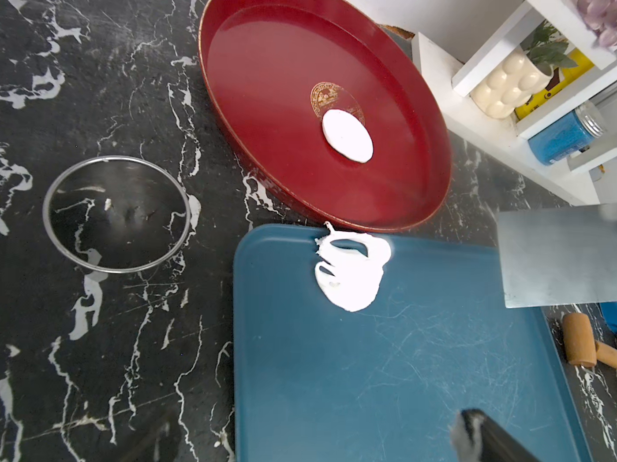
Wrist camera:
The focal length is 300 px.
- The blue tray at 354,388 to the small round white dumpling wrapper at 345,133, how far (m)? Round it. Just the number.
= 0.24
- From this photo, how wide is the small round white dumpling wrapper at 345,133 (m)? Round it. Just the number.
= 0.07
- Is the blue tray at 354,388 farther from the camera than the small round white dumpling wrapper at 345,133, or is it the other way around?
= small round white dumpling wrapper
